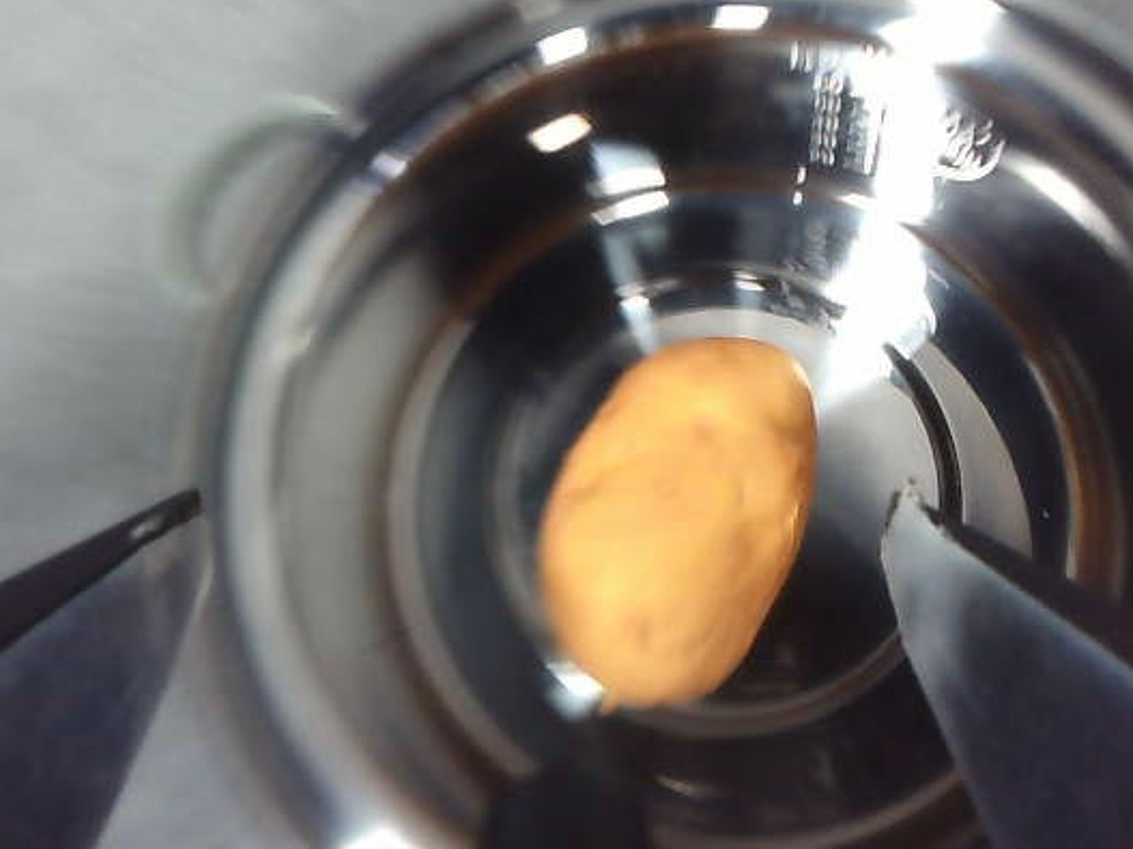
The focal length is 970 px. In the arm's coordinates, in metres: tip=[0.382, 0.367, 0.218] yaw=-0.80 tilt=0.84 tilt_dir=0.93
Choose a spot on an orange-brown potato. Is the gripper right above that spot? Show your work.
Orange-brown potato: pixel (678, 514)
Going straight down, the gripper lands at: (615, 630)
Gap right in the picture ≈ 0.016 m
Gap up in the picture ≈ 0.024 m
Picture right, in the arm's axes = (cos(yaw), sin(yaw)) = (cos(-0.80), sin(-0.80)) = (0.697, -0.717)
Picture up, in the arm's axes = (-sin(yaw), cos(yaw)) = (0.717, 0.697)
Move = gap right × picture right + gap up × picture up = 0.016 × (0.697, -0.717) + 0.024 × (0.717, 0.697) = (0.028, 0.005) m
Target = tip + move = (0.382, 0.367) + (0.028, 0.005) = (0.410, 0.372) m
Distance to move = √(0.028² + 0.005²) = 0.028 m
Lined up (within 0.02 m)? 0.028 ≥ 0.02, so no
